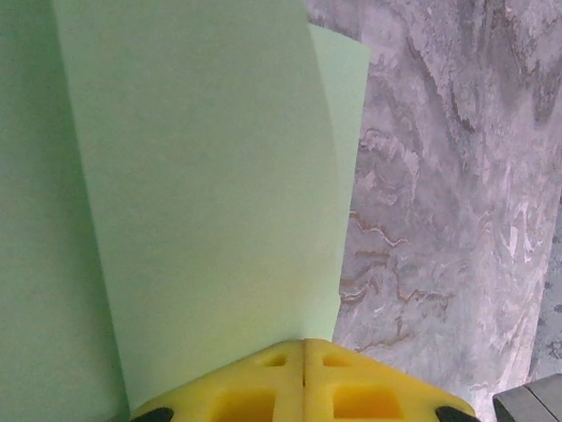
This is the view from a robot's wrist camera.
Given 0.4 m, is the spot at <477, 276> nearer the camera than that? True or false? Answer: True.
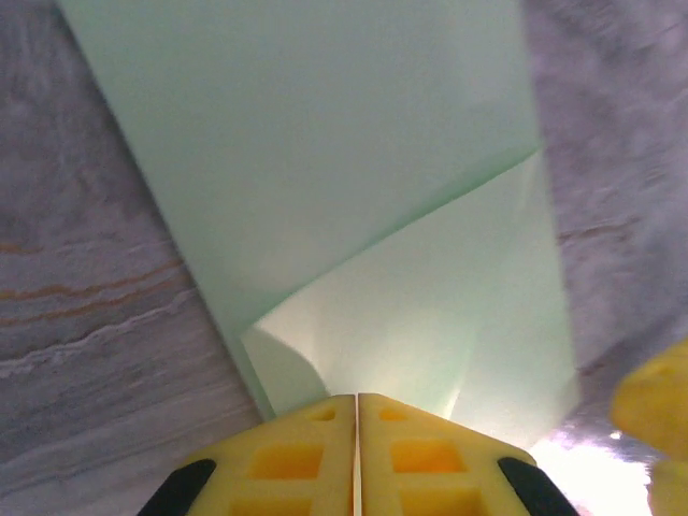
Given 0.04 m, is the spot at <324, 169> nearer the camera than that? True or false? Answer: False.
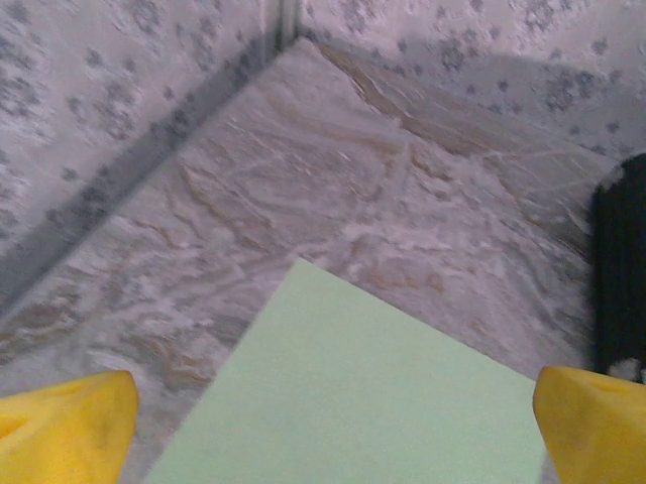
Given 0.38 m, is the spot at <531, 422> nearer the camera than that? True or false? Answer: True.
